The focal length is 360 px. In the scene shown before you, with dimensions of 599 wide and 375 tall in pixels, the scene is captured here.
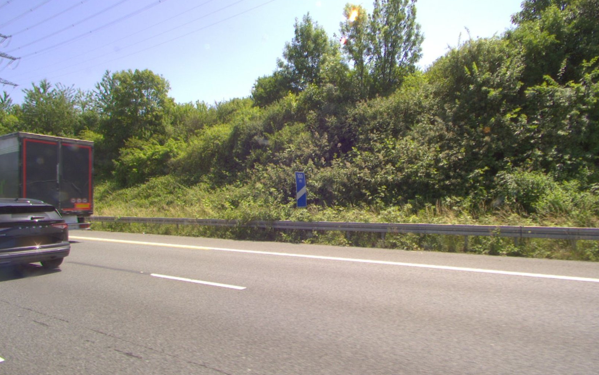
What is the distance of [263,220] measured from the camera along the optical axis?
50.2ft

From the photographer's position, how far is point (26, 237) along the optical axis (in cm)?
736

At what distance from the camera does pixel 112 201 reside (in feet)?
79.4

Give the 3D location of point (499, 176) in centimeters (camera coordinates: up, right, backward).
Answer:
(39, 731, -1330)

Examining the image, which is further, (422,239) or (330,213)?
(330,213)

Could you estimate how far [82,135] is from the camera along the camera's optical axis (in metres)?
39.7

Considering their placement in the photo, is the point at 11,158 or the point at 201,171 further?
the point at 201,171

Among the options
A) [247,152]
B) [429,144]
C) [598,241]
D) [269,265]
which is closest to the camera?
[269,265]

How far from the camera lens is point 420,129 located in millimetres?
17332

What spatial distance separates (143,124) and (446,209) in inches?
1197

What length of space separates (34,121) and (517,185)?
47.0 m

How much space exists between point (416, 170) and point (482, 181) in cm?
240

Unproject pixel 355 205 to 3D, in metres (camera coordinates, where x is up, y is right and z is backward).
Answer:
(-0.76, 2.49, -16.10)

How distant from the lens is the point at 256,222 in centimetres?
1543

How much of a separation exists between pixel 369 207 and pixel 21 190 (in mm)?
12954

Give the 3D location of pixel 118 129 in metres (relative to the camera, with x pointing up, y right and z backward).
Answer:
(5.07, -16.59, -33.42)

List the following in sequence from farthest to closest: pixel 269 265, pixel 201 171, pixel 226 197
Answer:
pixel 201 171, pixel 226 197, pixel 269 265

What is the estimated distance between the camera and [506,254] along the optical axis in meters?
10.2

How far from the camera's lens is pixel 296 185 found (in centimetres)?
1564

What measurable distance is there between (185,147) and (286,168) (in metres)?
13.2

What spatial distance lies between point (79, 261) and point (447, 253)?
403 inches

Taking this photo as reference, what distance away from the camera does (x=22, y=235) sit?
24.1 ft

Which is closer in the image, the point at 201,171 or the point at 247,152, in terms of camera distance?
the point at 247,152
